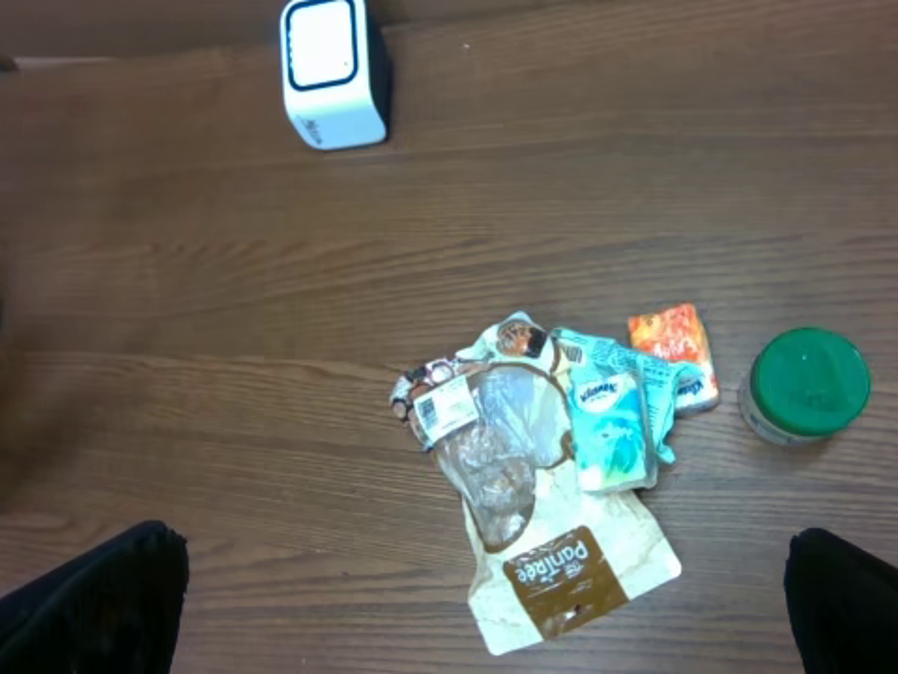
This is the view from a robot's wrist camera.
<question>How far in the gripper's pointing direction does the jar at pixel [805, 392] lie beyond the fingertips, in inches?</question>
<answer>9.8 in</answer>
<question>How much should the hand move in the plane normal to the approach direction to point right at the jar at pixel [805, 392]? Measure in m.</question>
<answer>0.184 m to the right, 0.113 m down</answer>
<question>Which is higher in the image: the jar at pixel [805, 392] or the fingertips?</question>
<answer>The jar at pixel [805, 392]</answer>
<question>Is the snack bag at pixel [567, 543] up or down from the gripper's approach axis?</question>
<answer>Down</answer>
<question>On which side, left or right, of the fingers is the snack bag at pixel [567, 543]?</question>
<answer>Right</answer>
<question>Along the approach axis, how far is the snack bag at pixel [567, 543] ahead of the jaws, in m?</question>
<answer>0.250 m</answer>
